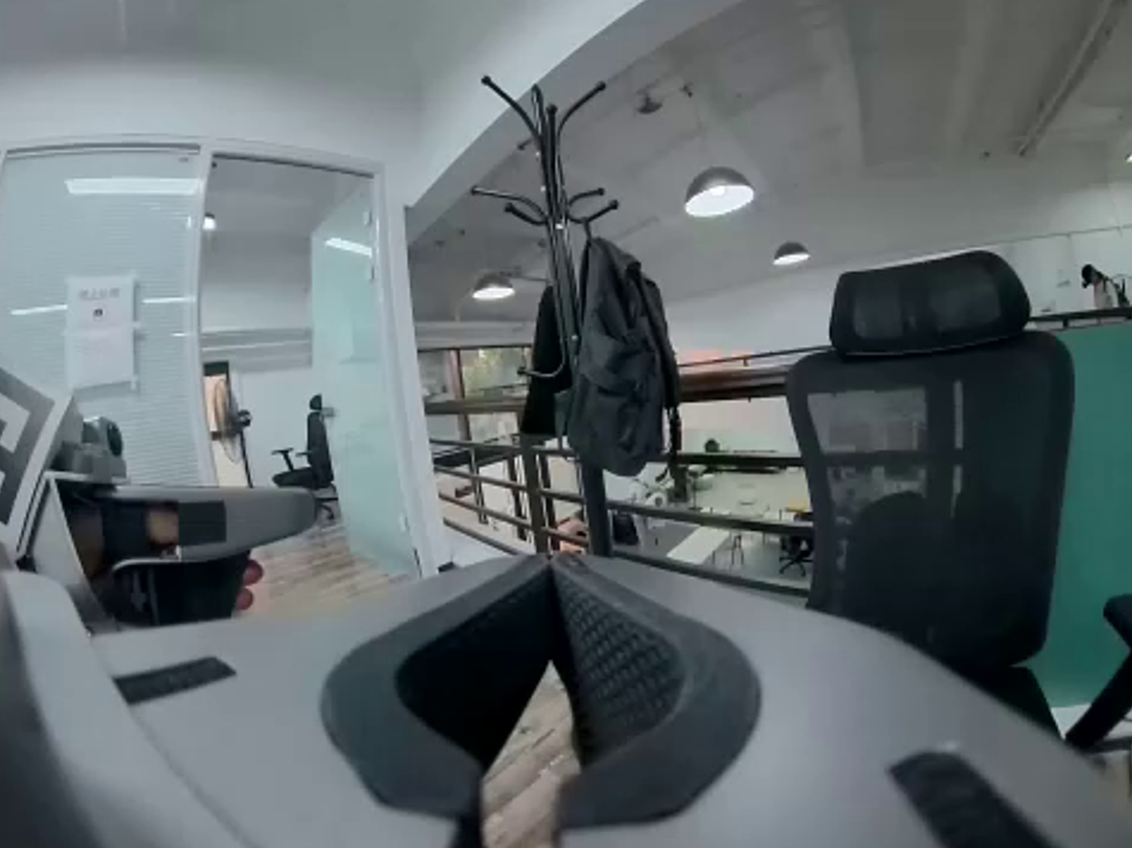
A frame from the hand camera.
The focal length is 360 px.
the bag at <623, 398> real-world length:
391 mm
